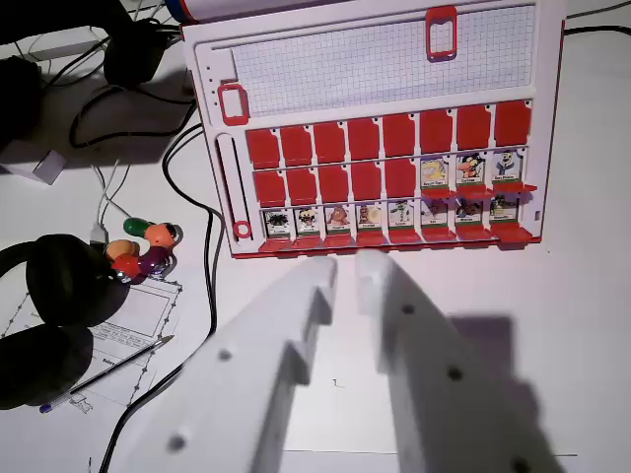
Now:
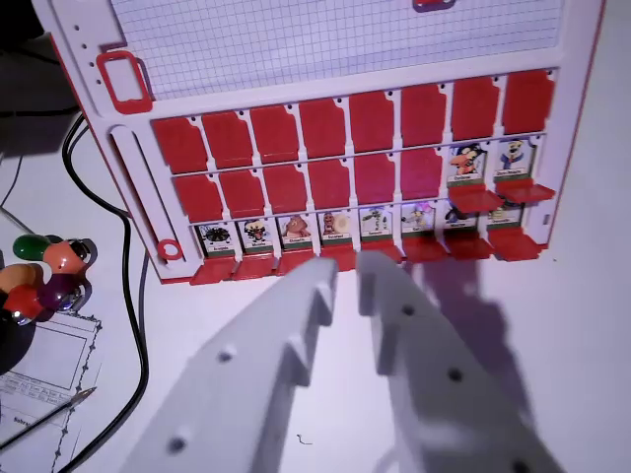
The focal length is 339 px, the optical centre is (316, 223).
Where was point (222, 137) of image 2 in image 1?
[292, 143]
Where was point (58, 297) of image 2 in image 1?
[152, 264]
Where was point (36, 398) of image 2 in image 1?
[124, 343]
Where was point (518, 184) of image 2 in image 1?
[511, 186]
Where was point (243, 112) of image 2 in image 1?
[308, 126]
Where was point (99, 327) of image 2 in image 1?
[180, 290]
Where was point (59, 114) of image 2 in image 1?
[161, 136]
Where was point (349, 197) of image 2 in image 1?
[380, 192]
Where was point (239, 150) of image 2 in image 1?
[302, 153]
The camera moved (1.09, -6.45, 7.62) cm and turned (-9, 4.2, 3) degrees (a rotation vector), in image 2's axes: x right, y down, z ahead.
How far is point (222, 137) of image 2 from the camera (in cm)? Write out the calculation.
Same point in image 1: (292, 143)
Lens distortion: small
Without the rotation = (292, 143) rotated by (9, -4.2, -3) degrees = (259, 85)
Disparity in y = 85 − 137 = -52 px
Pixels from centre = 85 − 223 = -138 px
Depth = (focal length × move down − pixels from centre × move ahead) ÷ disparity = (339 × (-6.45) − (-138) × 7.62) ÷ (-52) = (-2186.55 − (-1051.56)) ÷ (-52) = -1134.99 ÷ (-52) = 21.8 cm
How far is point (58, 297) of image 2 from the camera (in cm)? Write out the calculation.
Same point in image 1: (152, 264)
Lens distortion: small
Without the rotation = (152, 264) rotated by (9, -4.2, -3) degrees = (123, 221)
Disparity in y = 221 − 297 = -76 px
Pixels from centre = 221 − 223 = -2 px
Depth = (focal length × move down − pixels from centre × move ahead) ÷ disparity = (339 × (-6.45) − (-2) × 7.62) ÷ (-76) = (-2186.55 − (-15.24)) ÷ (-76) = -2171.31 ÷ (-76) = 28.6 cm
